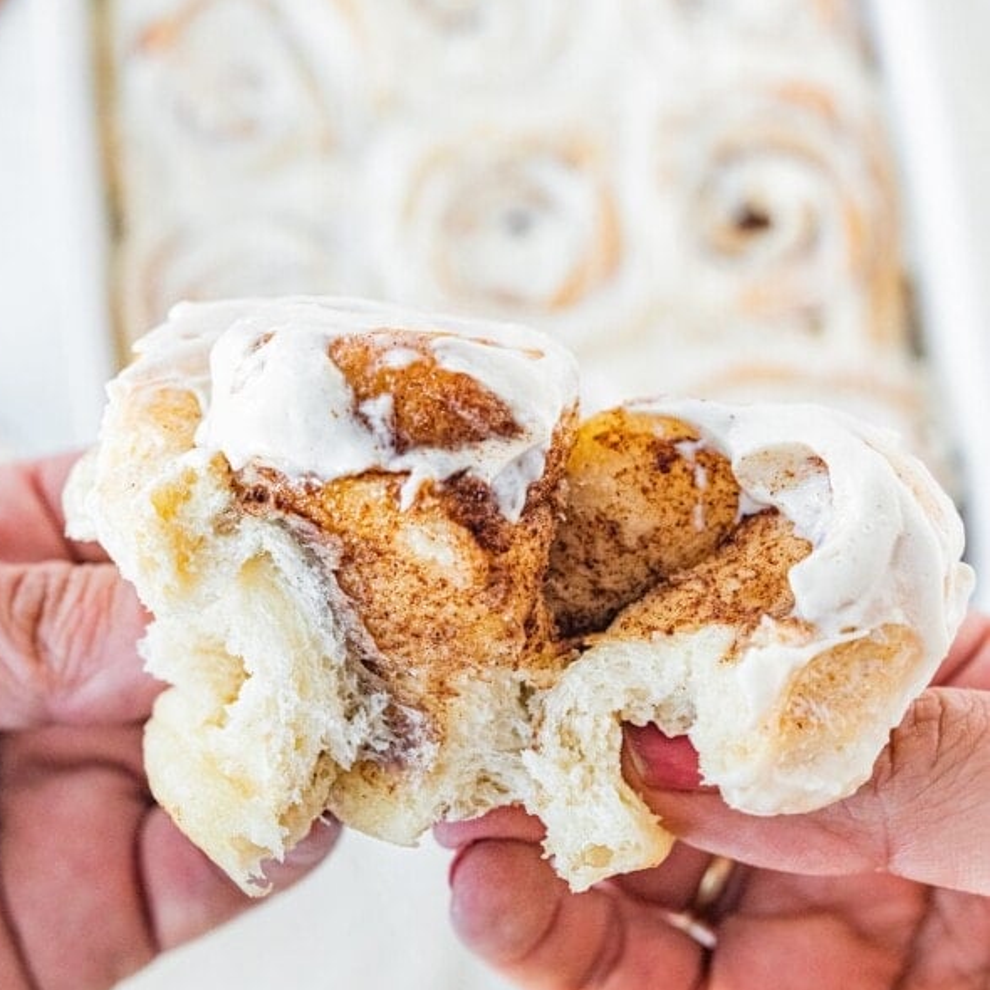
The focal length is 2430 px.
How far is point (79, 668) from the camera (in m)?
0.384
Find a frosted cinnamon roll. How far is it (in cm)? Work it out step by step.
Pixel: (497, 583)
Endpoints: (74, 529), (953, 630)
Span in pixels = sqrt((953 - 74)**2 + (630 - 529)**2) = 885 px
Actual span ~ 12.0 cm
Distance = focal length * actual span / span in pixels = 2430 * 12.0 / 885 = 32.9 cm
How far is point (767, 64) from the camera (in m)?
0.571
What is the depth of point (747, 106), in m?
0.568
